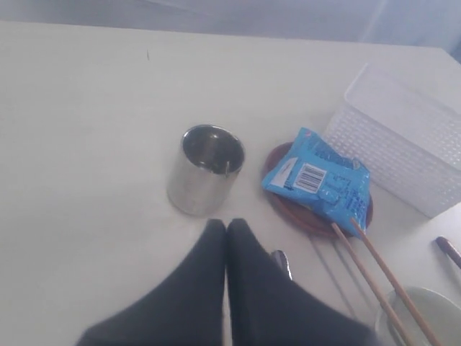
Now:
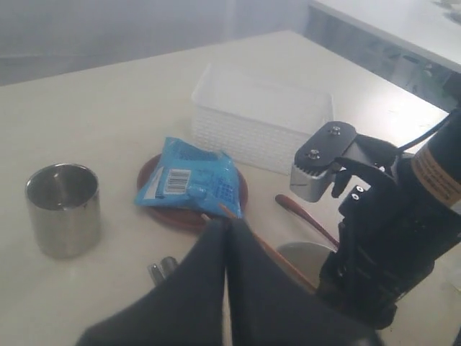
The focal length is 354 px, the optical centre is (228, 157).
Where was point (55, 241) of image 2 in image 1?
[187, 197]
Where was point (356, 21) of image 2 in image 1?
out of view
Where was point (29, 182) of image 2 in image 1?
[186, 134]
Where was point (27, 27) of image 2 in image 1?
out of view
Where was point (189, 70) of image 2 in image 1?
[329, 63]
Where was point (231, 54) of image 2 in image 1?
[375, 58]
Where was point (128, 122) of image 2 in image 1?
[261, 99]
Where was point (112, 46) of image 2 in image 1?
[253, 18]
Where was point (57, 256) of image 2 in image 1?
[181, 210]
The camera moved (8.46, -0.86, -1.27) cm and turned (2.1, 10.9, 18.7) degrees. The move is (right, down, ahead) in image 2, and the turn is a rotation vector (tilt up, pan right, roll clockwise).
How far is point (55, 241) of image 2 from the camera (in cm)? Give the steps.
Match in image 1: (187, 197)
Lens distortion: small
With the camera's turn undone = (187, 197) rotated by (-2.1, -10.9, -18.7) degrees = (135, 235)
Disparity in x = 135 − 55 = 80 px
Pixels from centre = 135 − 228 = -93 px
Depth = (focal length × move right − pixels from centre × move ahead) / disparity = (354 × 8.46 − (-93) × (-1.27)) / 80 = (2994.84 − 118.11) / 80 = 2876.73 / 80 = 36.0 cm
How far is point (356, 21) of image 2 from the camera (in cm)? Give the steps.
Match in image 1: out of view, so can't triangulate
Depth ≈ 129.7 cm
